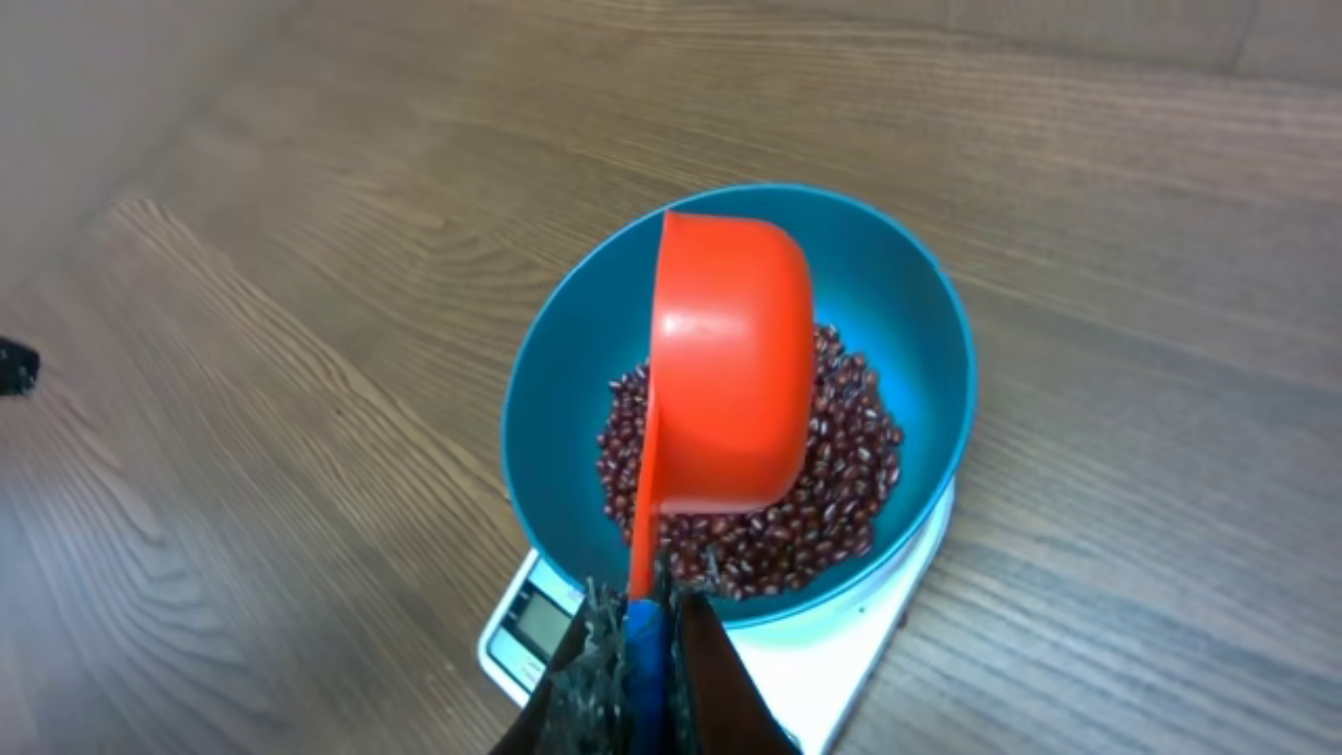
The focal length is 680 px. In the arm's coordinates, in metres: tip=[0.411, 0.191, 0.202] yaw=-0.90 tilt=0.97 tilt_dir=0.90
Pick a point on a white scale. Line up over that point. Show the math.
White scale: at (833, 655)
Where the gripper would land: (826, 704)
Gap right in the image ≈ 0.004 m
Gap up in the image ≈ 0.018 m
Image right, in the arm's axes = (cos(yaw), sin(yaw)) = (cos(-0.90), sin(-0.90)) = (0.622, -0.783)
Image up, in the arm's axes = (-sin(yaw), cos(yaw)) = (0.783, 0.622)
Move = gap right * image right + gap up * image up = 0.004 * (0.622, -0.783) + 0.018 * (0.783, 0.622) = (0.017, 0.008) m
New position = tip + move = (0.411, 0.191) + (0.017, 0.008) = (0.428, 0.199) m
Distance to move = sqrt(0.017^2 + 0.008^2) = 0.019 m
Lined up already (within 0.02 m)? 0.019 < 0.02, so yes
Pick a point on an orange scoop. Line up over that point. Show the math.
Orange scoop: at (730, 359)
Where the gripper would land: (826, 704)
Gap right in the image ≈ 0.010 m (as if seen from straight overhead; perspective puts the point's pixel left of the landing spot)
Gap up in the image ≈ 0.040 m
Image right, in the arm's axes = (cos(yaw), sin(yaw)) = (cos(-0.90), sin(-0.90)) = (0.622, -0.783)
Image up, in the arm's axes = (-sin(yaw), cos(yaw)) = (0.783, 0.622)
Move = gap right * image right + gap up * image up = 0.010 * (0.622, -0.783) + 0.040 * (0.783, 0.622) = (0.038, 0.017) m
New position = tip + move = (0.411, 0.191) + (0.038, 0.017) = (0.449, 0.208) m
Distance to move = sqrt(0.038^2 + 0.017^2) = 0.042 m
Lined up already (within 0.02 m)? 0.042 >= 0.02, so no
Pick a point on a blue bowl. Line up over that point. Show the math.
Blue bowl: at (936, 344)
Where the gripper would land: (826, 704)
Gap right in the image ≈ 0.056 m
Gap up in the image ≈ 0.109 m
Image right, in the arm's axes = (cos(yaw), sin(yaw)) = (cos(-0.90), sin(-0.90)) = (0.622, -0.783)
Image up, in the arm's axes = (-sin(yaw), cos(yaw)) = (0.783, 0.622)
Move = gap right * image right + gap up * image up = 0.056 * (0.622, -0.783) + 0.109 * (0.783, 0.622) = (0.120, 0.024) m
New position = tip + move = (0.411, 0.191) + (0.120, 0.024) = (0.531, 0.215) m
Distance to move = sqrt(0.120^2 + 0.024^2) = 0.122 m
Lined up already (within 0.02 m)? 0.122 >= 0.02, so no
